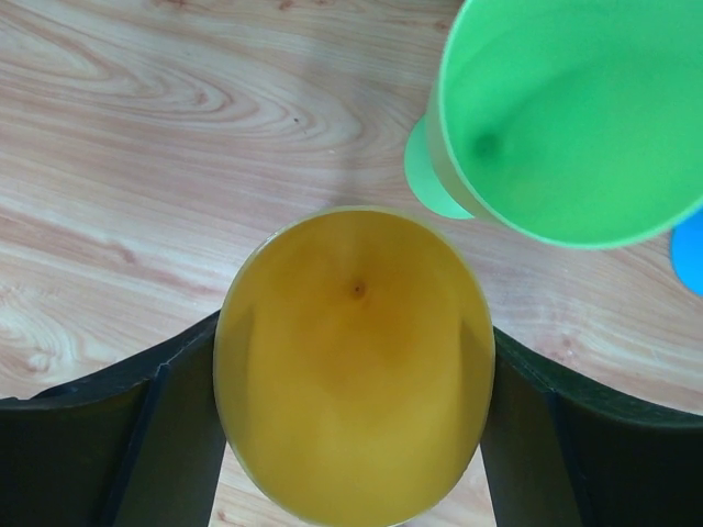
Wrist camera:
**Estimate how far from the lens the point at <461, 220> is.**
It's roughly 27.9 centimetres from the lens.

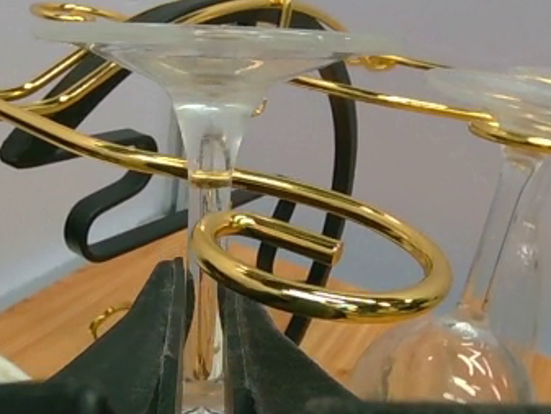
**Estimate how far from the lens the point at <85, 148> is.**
It's roughly 13.7 centimetres from the lens.

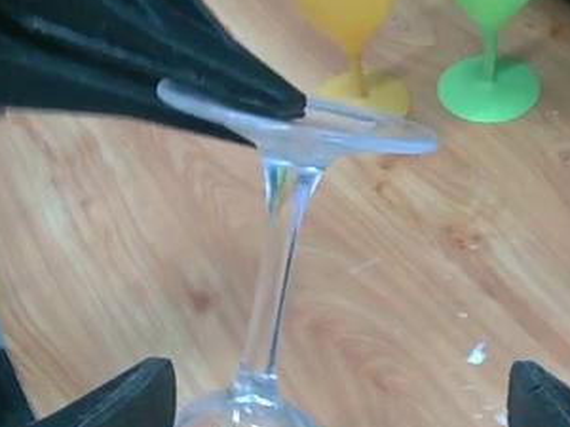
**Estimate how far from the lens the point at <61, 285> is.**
It's roughly 49.9 centimetres from the lens.

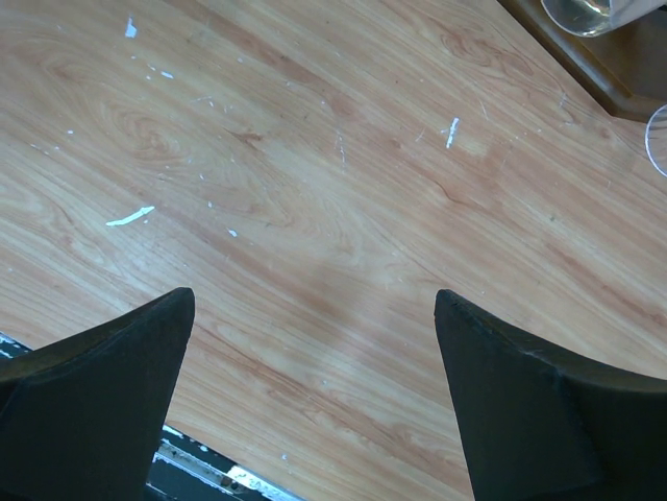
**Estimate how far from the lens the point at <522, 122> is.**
It's roughly 32.9 centimetres from the lens.

